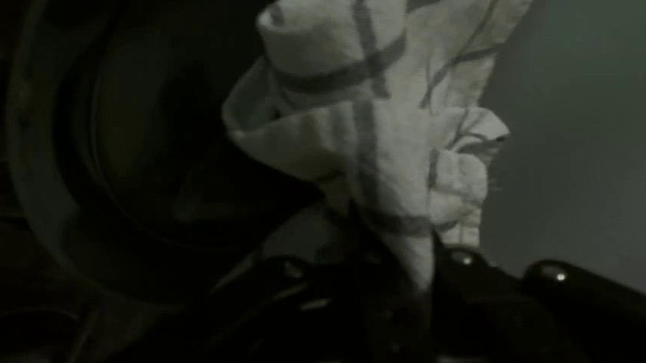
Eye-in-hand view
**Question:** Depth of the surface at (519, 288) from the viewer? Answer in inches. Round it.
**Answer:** 5 inches

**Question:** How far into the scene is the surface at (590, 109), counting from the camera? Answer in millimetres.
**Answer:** 360 millimetres

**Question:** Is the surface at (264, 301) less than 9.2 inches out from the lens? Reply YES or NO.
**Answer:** YES

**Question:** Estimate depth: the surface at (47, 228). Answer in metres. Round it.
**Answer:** 0.18 metres

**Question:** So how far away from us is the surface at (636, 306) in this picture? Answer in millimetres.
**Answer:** 114 millimetres

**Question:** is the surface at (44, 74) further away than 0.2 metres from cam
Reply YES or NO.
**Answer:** NO

